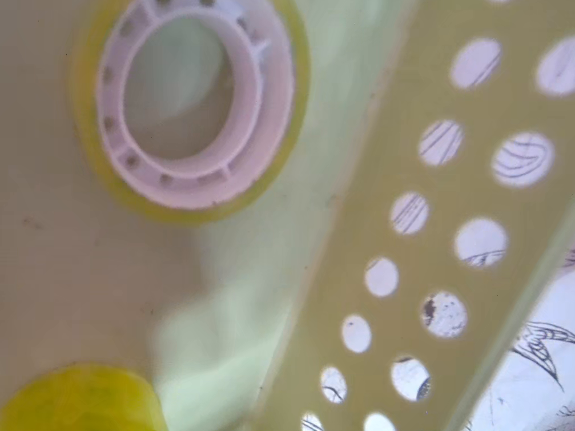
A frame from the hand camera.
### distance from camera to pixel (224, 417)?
11.5 cm

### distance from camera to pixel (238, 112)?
8.4 cm

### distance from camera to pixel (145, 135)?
7.6 cm

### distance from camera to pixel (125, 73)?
6.7 cm

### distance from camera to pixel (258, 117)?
8.2 cm

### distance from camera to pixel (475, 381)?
7.6 cm

